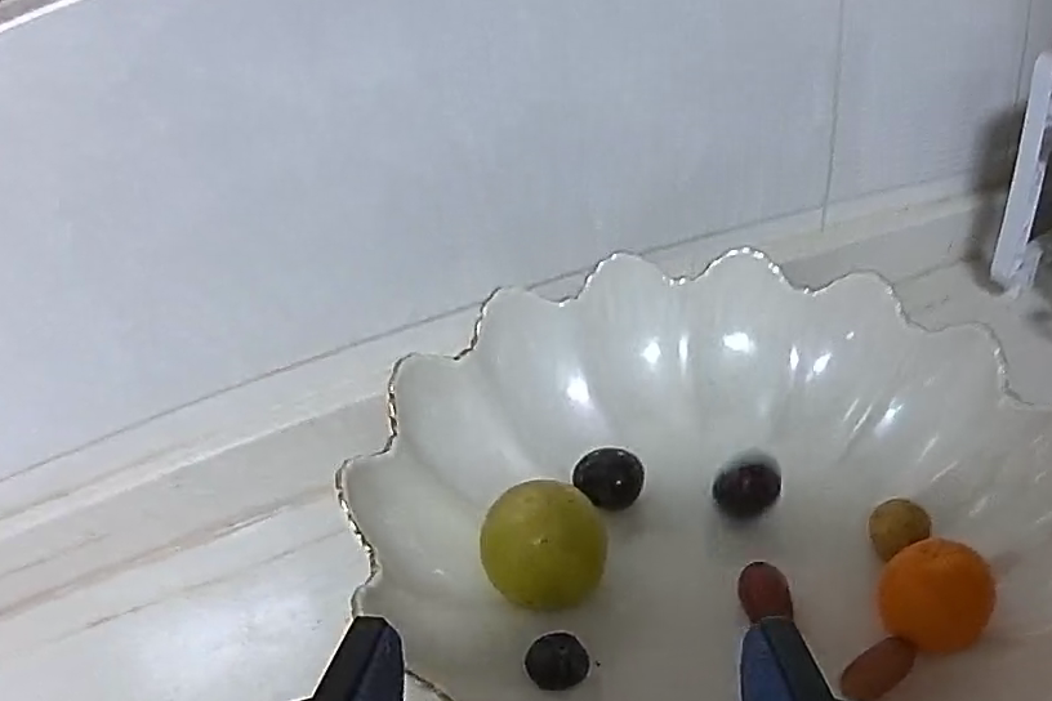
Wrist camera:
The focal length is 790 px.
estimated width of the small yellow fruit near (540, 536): 4.7 cm
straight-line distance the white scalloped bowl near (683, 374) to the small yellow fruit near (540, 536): 13.3 cm
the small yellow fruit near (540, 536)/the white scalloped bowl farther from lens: the white scalloped bowl
